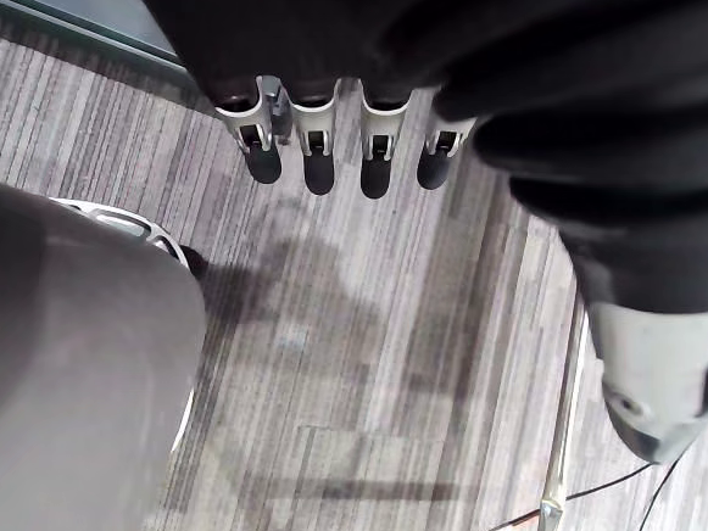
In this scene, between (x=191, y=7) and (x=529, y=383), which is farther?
(x=529, y=383)

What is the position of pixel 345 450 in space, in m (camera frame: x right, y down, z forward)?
(-0.015, 0.330, 0.654)

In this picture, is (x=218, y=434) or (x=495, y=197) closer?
(x=218, y=434)

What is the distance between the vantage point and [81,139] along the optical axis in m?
0.527

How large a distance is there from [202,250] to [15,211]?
1.587 ft

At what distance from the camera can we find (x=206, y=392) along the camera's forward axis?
1.882 ft

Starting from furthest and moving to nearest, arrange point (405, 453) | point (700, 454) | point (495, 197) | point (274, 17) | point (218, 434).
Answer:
point (700, 454) → point (495, 197) → point (405, 453) → point (218, 434) → point (274, 17)

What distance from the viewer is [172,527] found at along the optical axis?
0.557 m

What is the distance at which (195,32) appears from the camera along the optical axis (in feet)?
0.244

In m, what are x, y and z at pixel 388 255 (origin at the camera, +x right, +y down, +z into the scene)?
(0.063, -0.019, 0.680)

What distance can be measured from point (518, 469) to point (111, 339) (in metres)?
0.894

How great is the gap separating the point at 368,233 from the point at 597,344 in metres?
0.579

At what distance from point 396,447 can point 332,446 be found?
13.0cm

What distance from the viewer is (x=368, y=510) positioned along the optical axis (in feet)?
2.206

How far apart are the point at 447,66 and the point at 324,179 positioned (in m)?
0.106

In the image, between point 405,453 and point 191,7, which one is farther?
point 405,453

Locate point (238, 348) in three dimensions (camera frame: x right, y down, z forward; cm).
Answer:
(-18.4, 13.3, 59.0)

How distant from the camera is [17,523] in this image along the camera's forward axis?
0.355 ft

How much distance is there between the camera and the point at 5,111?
499 millimetres

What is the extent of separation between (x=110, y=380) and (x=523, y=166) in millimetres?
159

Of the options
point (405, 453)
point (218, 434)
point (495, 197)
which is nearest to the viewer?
point (218, 434)

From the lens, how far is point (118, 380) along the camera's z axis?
0.489ft

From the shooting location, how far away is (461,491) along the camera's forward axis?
74.2 cm
